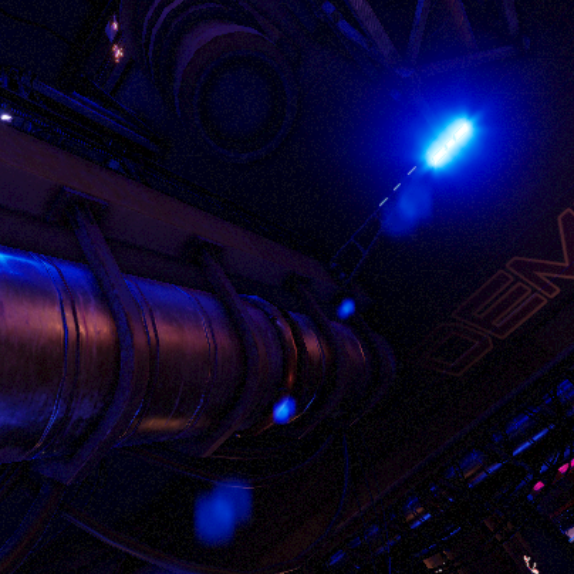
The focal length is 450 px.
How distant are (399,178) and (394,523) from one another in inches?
341

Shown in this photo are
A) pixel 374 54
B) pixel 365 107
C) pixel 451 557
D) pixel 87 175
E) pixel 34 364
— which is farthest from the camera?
pixel 451 557

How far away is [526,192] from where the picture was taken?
8.08 metres

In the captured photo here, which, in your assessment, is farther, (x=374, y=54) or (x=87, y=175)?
(x=374, y=54)

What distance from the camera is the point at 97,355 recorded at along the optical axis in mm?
3557

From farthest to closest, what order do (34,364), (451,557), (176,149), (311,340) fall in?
(451,557)
(176,149)
(311,340)
(34,364)

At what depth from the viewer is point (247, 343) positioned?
484 cm

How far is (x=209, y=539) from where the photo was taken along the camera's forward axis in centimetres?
1071

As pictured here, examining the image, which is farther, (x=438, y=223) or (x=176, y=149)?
(x=176, y=149)

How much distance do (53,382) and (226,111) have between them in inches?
338

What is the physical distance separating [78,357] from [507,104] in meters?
8.63

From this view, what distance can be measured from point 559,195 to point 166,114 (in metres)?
12.2

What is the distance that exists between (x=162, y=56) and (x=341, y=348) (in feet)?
27.6

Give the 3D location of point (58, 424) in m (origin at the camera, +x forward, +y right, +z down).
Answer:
(3.41, -1.69, 1.04)

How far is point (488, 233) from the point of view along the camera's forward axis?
8.32 metres

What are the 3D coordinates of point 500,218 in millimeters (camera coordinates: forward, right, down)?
(8245, 3900, -1202)

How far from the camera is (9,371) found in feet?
9.99

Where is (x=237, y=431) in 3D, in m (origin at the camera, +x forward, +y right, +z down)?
(5.75, -0.63, 1.89)

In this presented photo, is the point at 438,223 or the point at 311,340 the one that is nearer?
the point at 311,340

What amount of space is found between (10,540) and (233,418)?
214cm

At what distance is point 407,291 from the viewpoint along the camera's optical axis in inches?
356

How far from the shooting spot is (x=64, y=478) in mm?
3774

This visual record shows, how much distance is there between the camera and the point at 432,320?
28.1 feet
